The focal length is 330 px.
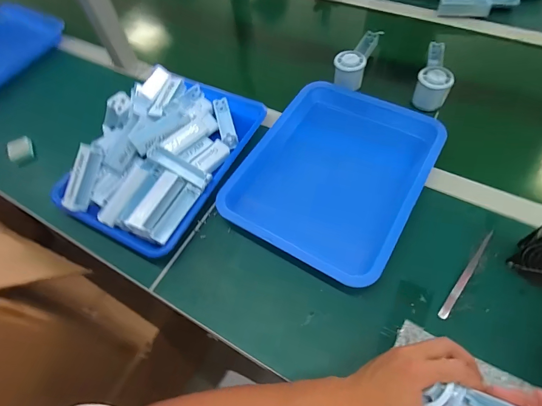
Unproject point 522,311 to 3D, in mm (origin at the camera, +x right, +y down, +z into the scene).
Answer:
(332, 144, 434)

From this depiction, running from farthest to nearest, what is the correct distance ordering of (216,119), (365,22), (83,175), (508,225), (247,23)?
(247,23), (365,22), (216,119), (83,175), (508,225)

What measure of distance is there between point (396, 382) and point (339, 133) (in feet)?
1.427

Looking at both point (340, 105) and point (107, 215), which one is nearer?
point (107, 215)

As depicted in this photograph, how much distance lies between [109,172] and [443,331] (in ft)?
1.784

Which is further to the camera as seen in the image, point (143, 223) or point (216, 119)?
point (216, 119)

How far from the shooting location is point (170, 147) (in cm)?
53.4

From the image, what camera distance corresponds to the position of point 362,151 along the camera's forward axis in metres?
0.632

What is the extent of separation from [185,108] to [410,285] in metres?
0.454

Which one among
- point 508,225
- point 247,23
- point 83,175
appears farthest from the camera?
point 247,23

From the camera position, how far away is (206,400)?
0.372 metres

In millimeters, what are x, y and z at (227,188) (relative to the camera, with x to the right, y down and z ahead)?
(-68, -22, 511)

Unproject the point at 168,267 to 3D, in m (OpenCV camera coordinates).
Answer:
(-0.152, 0.096, 0.484)

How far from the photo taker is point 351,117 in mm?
614

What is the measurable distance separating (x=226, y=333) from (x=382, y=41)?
2.828 ft

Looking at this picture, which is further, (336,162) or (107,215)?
(336,162)

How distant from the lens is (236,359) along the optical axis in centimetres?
62.0

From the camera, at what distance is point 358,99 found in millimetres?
599

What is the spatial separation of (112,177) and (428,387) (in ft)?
1.721

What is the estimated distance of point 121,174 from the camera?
542 millimetres

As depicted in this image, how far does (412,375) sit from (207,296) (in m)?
0.271

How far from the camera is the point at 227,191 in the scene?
1.671 feet

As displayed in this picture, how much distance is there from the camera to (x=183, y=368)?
67.0 cm
